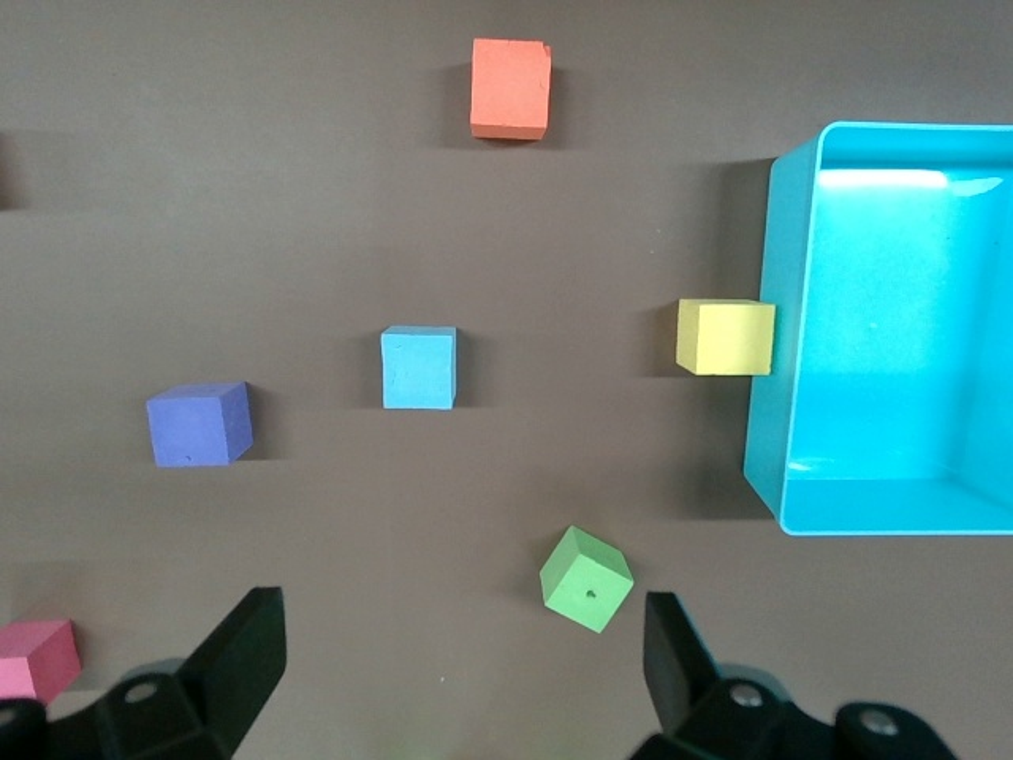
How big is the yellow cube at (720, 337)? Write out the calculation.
Real size ≈ 7.8 cm
Edge pixels: (678, 337), (771, 337)
Size in pixels = 771 - 678 = 93 px
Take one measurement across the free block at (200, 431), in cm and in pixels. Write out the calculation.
Real size ≈ 6.9 cm
Edge pixels: (198, 385), (202, 464)
Size in pixels = sqrt((202 - 198)^2 + (464 - 385)^2) = 79 px
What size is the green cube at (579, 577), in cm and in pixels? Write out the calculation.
Real size ≈ 8.0 cm
Edge pixels: (548, 560), (623, 601)
Size in pixels = sqrt((623 - 548)^2 + (601 - 560)^2) = 85 px
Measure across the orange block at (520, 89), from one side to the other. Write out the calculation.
Real size ≈ 5.8 cm
Edge pixels: (473, 88), (548, 91)
Size in pixels = sqrt((548 - 473)^2 + (91 - 88)^2) = 75 px
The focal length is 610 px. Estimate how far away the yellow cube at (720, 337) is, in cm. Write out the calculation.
Depth = focal length * real size / size in pixels = 610 * 7.8 / 93 = 51.2 cm
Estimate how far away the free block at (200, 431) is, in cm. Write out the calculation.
Depth = focal length * real size / size in pixels = 610 * 6.9 / 79 = 53.3 cm
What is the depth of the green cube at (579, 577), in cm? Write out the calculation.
Depth = focal length * real size / size in pixels = 610 * 8.0 / 85 = 57.4 cm
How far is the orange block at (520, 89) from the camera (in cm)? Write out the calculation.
Depth = focal length * real size / size in pixels = 610 * 5.8 / 75 = 47.2 cm
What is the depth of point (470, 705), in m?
0.642
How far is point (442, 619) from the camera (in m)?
0.621
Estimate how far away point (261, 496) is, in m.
0.589
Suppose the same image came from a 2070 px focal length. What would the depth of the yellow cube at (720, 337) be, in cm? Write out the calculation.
Depth = focal length * real size / size in pixels = 2070 * 7.8 / 93 = 173.6 cm
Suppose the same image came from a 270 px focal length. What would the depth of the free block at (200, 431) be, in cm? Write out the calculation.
Depth = focal length * real size / size in pixels = 270 * 6.9 / 79 = 23.6 cm
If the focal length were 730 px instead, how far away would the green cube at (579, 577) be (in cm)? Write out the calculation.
Depth = focal length * real size / size in pixels = 730 * 8.0 / 85 = 68.7 cm
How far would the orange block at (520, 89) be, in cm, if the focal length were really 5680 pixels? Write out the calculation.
Depth = focal length * real size / size in pixels = 5680 * 5.8 / 75 = 439.3 cm
